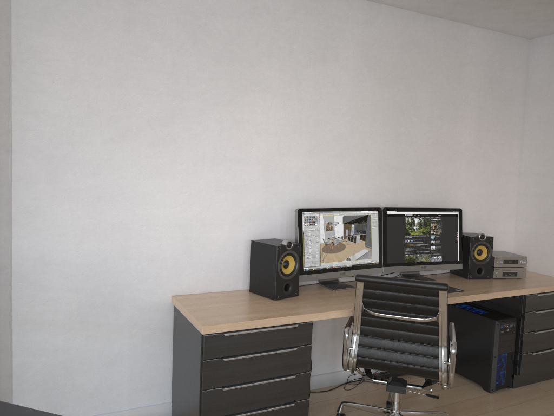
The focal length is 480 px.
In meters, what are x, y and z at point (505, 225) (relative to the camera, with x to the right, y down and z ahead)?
(1.96, 0.15, 4.12)

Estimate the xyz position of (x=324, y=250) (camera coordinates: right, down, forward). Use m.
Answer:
(0.31, 0.28, 3.11)

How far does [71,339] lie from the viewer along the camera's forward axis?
2621 mm

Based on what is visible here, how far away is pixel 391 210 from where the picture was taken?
342 centimetres

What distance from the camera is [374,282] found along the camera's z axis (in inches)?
97.2

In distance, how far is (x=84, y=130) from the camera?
8.39 ft

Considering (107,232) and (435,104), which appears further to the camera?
(435,104)

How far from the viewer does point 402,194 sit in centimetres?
358

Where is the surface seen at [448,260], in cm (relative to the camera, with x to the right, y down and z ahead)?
(129, 39, 360)

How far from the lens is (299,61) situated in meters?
3.10

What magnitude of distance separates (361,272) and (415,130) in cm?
116

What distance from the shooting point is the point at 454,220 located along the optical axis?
3623mm

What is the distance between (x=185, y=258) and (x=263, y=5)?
1613 millimetres

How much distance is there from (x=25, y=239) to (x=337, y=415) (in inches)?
80.5

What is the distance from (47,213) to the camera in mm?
2514

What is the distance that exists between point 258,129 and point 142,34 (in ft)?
2.82

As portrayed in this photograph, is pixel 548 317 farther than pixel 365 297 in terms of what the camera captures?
Yes

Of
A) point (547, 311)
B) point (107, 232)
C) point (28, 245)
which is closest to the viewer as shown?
point (28, 245)

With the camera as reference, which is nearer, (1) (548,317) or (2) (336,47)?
(2) (336,47)

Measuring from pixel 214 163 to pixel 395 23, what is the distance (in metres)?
1.69

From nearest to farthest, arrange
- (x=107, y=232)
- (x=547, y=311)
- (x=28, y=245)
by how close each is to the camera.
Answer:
(x=28, y=245) < (x=107, y=232) < (x=547, y=311)

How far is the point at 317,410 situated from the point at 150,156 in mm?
1889

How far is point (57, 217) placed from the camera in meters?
2.53
